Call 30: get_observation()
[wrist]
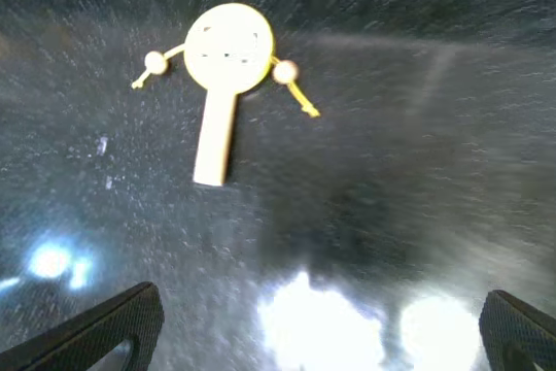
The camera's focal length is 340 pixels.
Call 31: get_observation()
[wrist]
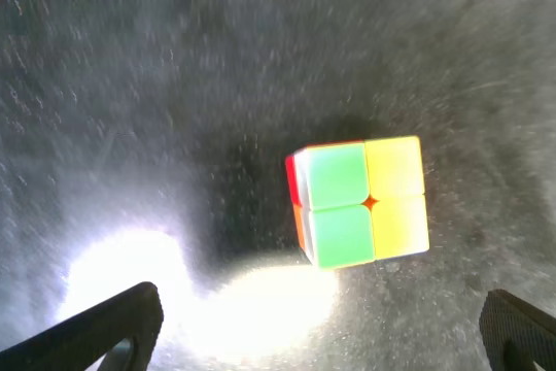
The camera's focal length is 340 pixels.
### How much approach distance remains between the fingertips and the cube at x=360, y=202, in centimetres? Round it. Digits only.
5

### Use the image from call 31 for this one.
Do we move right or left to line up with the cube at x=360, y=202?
right

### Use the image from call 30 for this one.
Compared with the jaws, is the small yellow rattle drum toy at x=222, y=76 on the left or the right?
left

